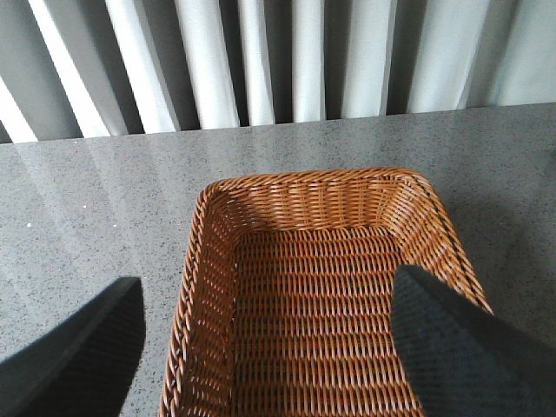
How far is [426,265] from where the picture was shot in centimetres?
39.5

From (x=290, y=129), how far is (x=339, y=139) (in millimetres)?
80

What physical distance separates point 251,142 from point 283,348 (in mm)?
345

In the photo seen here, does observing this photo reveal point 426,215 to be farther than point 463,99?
No

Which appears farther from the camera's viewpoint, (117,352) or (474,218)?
(474,218)

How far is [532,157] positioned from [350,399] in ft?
1.381

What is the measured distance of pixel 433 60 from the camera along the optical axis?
0.625m

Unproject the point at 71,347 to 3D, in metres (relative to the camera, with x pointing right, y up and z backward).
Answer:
(-0.036, -0.027, -0.074)

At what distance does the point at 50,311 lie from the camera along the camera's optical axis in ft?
1.417

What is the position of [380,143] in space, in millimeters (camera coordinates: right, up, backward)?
(147, 66, -619)

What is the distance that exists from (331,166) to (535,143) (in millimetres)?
284

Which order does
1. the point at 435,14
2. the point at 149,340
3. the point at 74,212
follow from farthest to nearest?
the point at 435,14 → the point at 74,212 → the point at 149,340

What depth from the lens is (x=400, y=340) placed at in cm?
10.5

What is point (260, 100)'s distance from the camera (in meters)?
0.648

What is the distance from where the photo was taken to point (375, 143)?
61.9cm

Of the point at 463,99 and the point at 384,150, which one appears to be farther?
the point at 463,99

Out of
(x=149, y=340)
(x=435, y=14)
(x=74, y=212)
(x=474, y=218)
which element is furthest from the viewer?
(x=435, y=14)

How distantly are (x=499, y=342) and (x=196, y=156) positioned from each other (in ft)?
1.876

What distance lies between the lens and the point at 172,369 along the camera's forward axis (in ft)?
1.006

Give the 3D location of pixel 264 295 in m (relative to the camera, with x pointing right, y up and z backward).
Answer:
(-0.013, -0.103, -0.413)

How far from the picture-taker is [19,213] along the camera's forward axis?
547mm

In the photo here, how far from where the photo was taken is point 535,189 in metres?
0.523

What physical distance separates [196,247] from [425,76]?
0.449m
